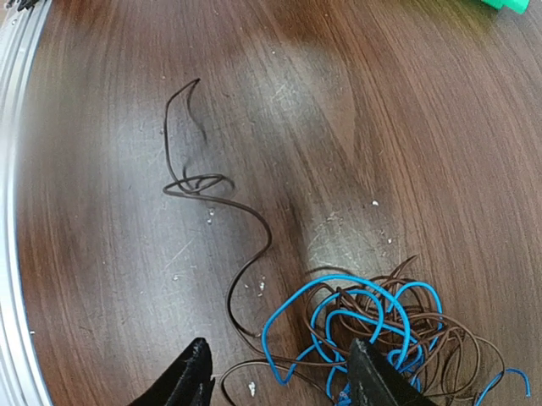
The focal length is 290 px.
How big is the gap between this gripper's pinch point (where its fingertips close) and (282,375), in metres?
0.062

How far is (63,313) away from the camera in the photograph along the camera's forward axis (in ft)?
0.517

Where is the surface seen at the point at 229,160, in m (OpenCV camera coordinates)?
(-0.027, -0.024, 0.163)

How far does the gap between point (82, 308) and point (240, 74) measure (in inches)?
7.52

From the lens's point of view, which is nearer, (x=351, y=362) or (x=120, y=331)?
(x=351, y=362)

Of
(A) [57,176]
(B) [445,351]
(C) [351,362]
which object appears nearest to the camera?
(C) [351,362]

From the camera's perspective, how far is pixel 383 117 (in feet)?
0.519

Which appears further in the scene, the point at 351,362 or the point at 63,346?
the point at 63,346

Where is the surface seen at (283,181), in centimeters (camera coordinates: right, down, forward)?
(0.4, -1.1, 15.8)

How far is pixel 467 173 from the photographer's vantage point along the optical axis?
14.6 cm

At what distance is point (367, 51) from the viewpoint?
168 millimetres

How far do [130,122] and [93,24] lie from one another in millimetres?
147

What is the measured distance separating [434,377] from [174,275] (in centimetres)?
16.4

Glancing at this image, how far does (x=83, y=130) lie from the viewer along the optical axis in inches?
7.15

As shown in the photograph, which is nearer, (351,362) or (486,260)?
(351,362)

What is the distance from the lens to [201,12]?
190 mm

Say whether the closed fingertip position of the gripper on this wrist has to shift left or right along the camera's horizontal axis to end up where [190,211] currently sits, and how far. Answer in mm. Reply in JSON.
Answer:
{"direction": "left", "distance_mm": 50}

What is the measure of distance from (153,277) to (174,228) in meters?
0.033

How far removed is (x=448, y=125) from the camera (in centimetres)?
15.3

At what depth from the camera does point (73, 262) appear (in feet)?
0.535

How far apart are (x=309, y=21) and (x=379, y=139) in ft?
0.334

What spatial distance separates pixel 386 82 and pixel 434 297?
0.426 ft

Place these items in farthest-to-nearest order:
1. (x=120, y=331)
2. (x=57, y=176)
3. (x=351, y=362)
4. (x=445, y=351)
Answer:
1. (x=57, y=176)
2. (x=120, y=331)
3. (x=445, y=351)
4. (x=351, y=362)

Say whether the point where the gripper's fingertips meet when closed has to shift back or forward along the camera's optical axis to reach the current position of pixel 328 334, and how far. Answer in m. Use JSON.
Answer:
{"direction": "forward", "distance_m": 0.046}

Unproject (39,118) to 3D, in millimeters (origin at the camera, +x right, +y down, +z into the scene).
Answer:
(-215, -75, 193)

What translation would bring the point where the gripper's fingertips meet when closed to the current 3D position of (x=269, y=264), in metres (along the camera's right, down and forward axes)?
(-0.005, -0.021, 0.058)

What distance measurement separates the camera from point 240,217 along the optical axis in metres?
0.156
